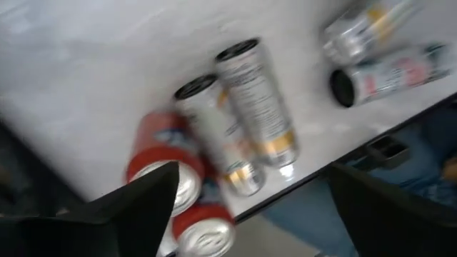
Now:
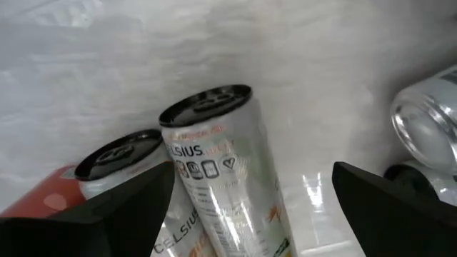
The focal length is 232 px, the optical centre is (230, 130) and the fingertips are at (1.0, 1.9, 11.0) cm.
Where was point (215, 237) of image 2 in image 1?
[253, 119]
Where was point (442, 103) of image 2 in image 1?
[343, 30]
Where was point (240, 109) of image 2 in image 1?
[255, 47]
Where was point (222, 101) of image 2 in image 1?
[245, 45]
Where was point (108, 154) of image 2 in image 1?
[187, 89]
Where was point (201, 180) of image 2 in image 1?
[246, 84]
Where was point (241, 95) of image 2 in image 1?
[252, 42]
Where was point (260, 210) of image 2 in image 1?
[274, 97]
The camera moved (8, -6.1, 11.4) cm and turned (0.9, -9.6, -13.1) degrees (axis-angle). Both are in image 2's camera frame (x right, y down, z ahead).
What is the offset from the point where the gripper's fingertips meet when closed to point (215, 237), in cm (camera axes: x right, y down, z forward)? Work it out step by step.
Match in image 1: (253, 119)
Lens distortion: small
Corrected for the turn = (253, 119) rotated by (-0.9, 9.6, 13.1) degrees = (295, 133)
Parallax in y = 133 - 237 = -104 px
Pixels from centre = 133 - 130 = 3 px
Depth = (focal length * move down - pixels from centre * move ahead) / parallax = (232 * (-6.1) - 3 * 11.4) / (-104) = (-1415.2 - 34.2) / (-104) = -1449.4 / (-104) = 13.9 cm
Right of the camera = (x - centre x) * depth / focal length = (215 - 230) * 13.9 / 232 = -0.9 cm
Down from the camera = (y - centre y) * depth / focal length = (237 - 130) * 13.9 / 232 = 6.4 cm
From the fingertips = (right, down, depth) - fingertips = (-0.9, 6.4, 13.9) - (1.0, 1.9, 11.0) = (-1.9, 4.5, 2.9) cm
Between the fingers? no
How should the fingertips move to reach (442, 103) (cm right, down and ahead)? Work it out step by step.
Match in image 1: (343, 30)
Lens distortion: too large to triangulate
Depth by eye ~ 12.2 cm
Right of the camera ~ 11.3 cm
Down from the camera ~ -1.4 cm
From the fingertips = (right, down, depth) - fingertips = (11.3, -1.4, 12.2) - (1.0, 1.9, 11.0) = (10.3, -3.3, 1.2) cm
Between the fingers? no
